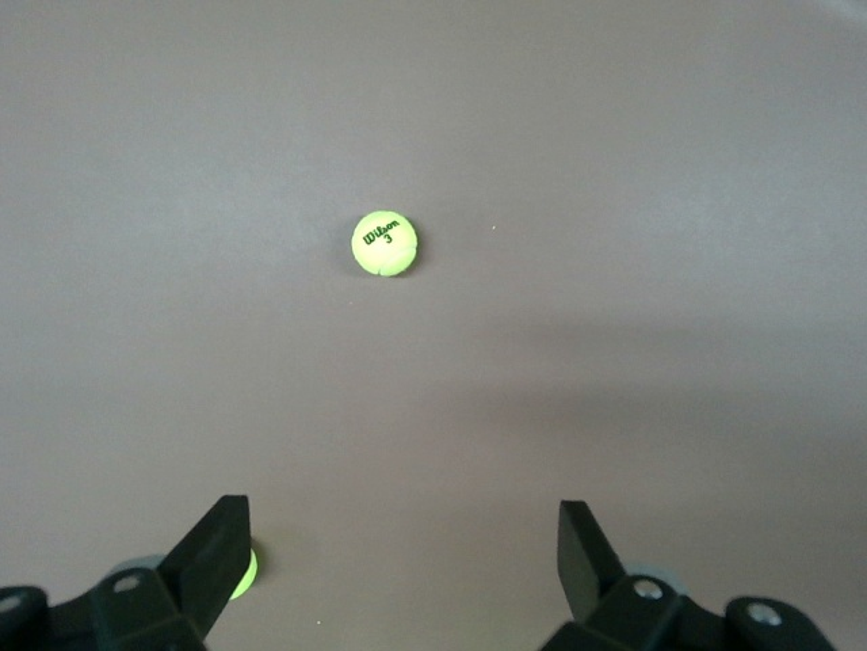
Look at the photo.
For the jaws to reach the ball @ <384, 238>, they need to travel 0.05 meters left, 0.12 meters up and 0.38 meters forward.
